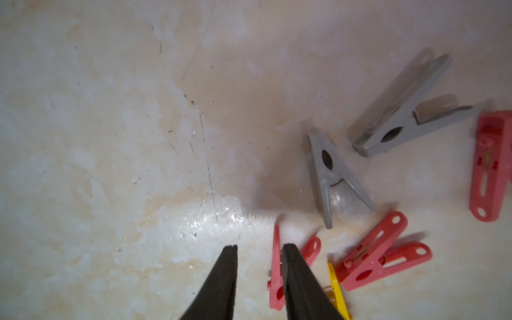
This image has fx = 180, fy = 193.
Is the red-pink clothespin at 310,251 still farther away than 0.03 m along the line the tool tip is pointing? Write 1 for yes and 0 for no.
0
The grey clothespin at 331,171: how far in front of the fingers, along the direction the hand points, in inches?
1.0 in
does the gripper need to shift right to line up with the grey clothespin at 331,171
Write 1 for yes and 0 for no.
1
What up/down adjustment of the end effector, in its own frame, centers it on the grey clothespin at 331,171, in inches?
1.4 in up
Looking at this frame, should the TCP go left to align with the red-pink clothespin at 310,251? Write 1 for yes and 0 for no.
0
